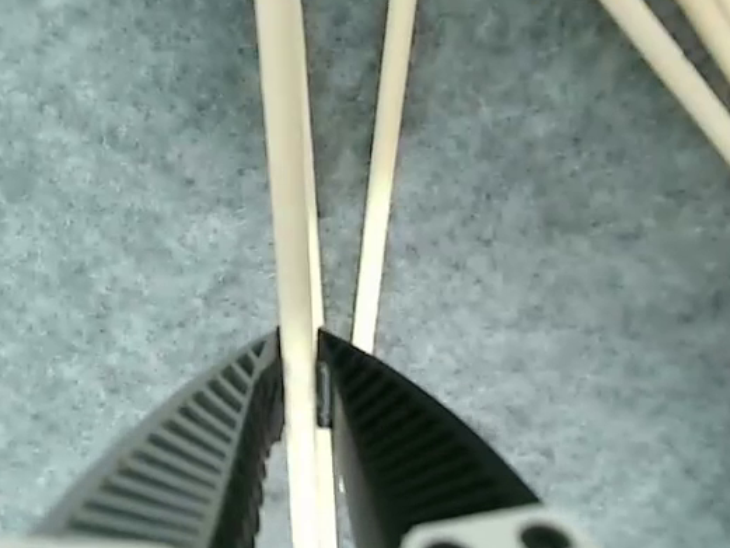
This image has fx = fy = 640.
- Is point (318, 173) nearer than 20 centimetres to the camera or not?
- yep
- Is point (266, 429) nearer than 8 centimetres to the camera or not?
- nope
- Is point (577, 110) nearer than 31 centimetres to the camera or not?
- yep
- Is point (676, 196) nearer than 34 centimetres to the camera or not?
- yep
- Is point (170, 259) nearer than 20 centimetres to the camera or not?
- yep
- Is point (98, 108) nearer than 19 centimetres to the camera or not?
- yep
